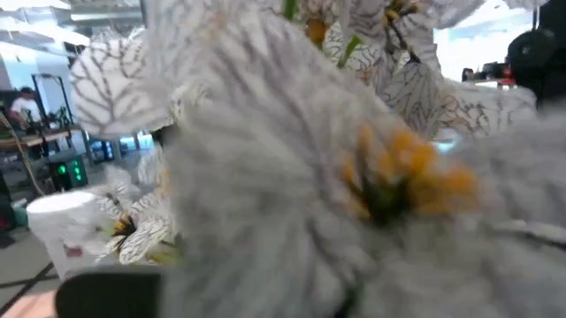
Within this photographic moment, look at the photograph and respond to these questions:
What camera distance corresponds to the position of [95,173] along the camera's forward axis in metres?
4.347

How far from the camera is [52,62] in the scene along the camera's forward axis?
164.23 inches

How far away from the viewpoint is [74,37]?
4.302 m

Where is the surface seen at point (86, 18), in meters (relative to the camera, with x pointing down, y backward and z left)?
(-2.094, -4.151, 2.916)

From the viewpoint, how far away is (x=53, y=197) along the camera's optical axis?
1976 millimetres

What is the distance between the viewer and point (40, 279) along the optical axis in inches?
82.21

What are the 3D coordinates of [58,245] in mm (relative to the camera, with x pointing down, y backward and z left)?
(542, -1843, 1473)

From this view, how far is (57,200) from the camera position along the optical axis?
1935 millimetres

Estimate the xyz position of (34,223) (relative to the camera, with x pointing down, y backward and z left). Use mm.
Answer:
(383, -1772, 1565)

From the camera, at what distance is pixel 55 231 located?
180.9cm

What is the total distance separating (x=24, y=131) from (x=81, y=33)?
173.9cm

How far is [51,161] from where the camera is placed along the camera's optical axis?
3664 mm

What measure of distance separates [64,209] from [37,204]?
28.7 centimetres

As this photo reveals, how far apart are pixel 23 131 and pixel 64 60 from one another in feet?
4.305

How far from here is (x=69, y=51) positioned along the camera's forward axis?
14.234 feet

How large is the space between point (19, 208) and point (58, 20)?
109.28 inches

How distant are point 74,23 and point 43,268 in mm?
3674
